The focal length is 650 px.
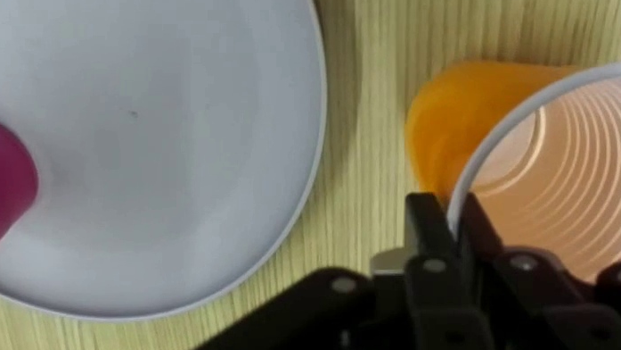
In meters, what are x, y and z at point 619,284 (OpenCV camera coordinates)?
(0.057, 0.020, 0.119)

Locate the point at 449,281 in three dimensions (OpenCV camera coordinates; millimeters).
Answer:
(26, 20, 123)

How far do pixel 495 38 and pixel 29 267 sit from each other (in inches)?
10.33

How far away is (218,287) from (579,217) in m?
0.18

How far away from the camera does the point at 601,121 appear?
20.4 centimetres

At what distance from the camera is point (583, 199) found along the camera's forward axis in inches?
8.29

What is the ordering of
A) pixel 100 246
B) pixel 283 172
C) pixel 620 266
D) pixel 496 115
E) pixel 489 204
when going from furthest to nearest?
pixel 100 246 → pixel 283 172 → pixel 489 204 → pixel 496 115 → pixel 620 266

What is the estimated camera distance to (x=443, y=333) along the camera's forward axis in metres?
0.10

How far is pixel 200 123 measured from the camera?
299 millimetres

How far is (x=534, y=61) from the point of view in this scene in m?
0.26

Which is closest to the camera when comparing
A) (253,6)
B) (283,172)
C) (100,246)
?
(253,6)

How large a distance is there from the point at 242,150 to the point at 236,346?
20.0cm

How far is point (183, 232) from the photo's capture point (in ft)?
1.07

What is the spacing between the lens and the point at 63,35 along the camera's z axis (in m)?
0.30

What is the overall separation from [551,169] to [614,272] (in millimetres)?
112

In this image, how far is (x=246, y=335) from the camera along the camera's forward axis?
0.11 m

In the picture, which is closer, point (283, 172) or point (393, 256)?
point (393, 256)

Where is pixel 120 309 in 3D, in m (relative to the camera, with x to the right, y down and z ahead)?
(-0.100, 0.071, 0.347)

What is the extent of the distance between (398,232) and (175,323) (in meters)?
0.14

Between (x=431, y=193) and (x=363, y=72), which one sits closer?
(x=431, y=193)

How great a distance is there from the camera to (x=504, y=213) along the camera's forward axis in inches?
9.30
